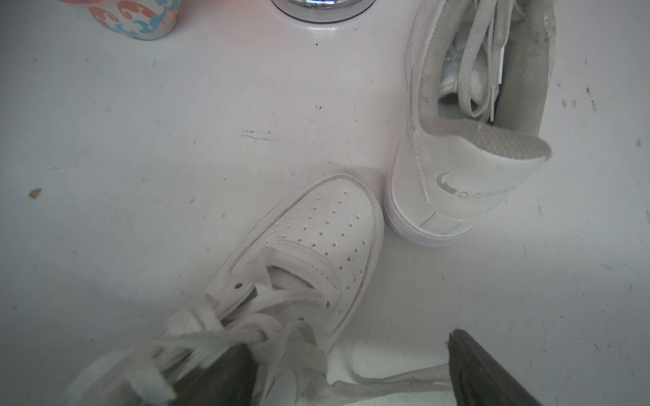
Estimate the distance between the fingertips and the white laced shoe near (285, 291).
Approximately 3.7 centimeters
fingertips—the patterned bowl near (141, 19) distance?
Approximately 35.6 centimeters
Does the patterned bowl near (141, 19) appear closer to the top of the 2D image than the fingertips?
Yes
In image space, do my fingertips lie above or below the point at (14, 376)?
Above
